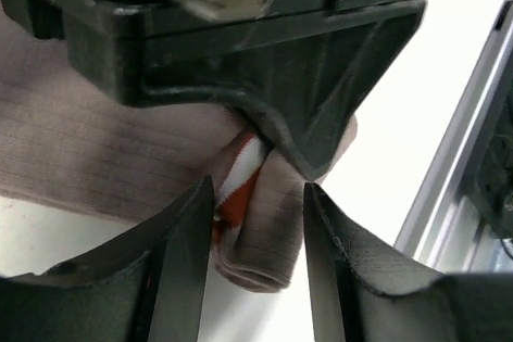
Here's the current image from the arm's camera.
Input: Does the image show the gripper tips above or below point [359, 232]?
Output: above
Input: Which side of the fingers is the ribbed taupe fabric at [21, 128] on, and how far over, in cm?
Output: 7.9 centimeters left
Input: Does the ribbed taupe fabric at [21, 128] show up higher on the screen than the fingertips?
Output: yes
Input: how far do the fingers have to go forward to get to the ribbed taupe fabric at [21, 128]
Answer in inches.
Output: 0.4 inches
